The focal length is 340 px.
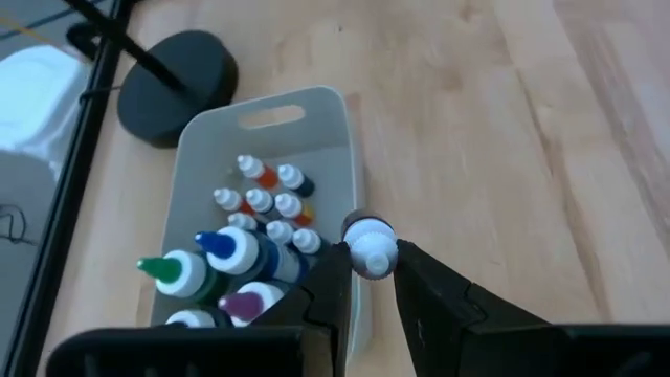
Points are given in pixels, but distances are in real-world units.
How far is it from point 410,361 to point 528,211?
5.45 inches

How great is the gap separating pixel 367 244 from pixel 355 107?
25.3 centimetres

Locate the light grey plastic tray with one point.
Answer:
(337, 115)

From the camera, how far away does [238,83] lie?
391 millimetres

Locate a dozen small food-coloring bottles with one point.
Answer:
(257, 224)

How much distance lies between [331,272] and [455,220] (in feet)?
0.67

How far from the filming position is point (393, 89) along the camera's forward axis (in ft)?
1.06

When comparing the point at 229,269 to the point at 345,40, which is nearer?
the point at 229,269

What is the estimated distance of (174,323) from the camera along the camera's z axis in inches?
7.37

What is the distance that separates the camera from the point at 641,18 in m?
0.27

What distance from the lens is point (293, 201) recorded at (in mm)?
267

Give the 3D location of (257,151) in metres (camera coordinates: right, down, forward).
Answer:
(-0.074, -0.037, 0.310)

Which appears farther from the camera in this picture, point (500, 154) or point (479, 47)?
point (479, 47)

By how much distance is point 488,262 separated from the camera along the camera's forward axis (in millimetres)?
245

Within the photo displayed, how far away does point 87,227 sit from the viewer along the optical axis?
383 mm

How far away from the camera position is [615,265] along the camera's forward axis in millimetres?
220

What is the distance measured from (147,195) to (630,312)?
432mm

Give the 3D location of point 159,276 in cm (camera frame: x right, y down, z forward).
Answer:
(-10.2, 4.9, 19.4)

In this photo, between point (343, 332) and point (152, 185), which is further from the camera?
point (152, 185)
